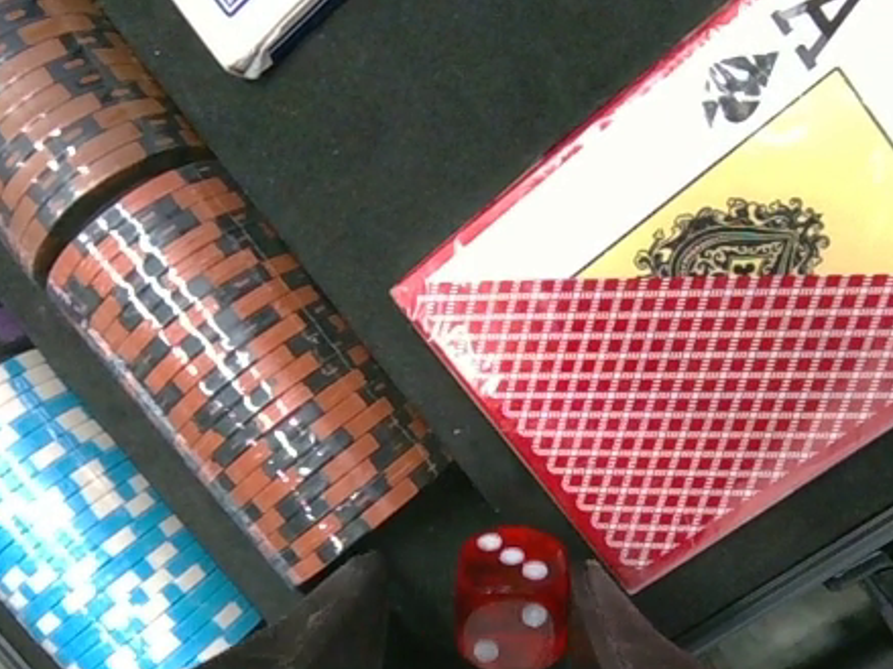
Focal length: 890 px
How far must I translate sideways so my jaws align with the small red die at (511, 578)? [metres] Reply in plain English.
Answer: The horizontal offset in the image from the tool tip to the small red die at (511, 578) is 0.007 metres right.
